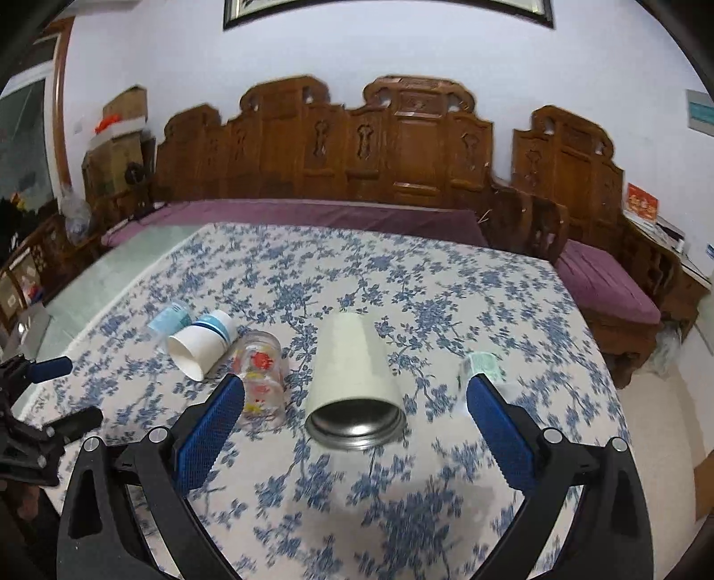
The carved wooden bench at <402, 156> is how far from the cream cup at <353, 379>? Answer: 1.185 m
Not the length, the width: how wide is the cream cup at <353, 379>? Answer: 0.075 m
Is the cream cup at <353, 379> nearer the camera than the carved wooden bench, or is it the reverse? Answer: the cream cup
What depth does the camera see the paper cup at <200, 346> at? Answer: 0.289 m
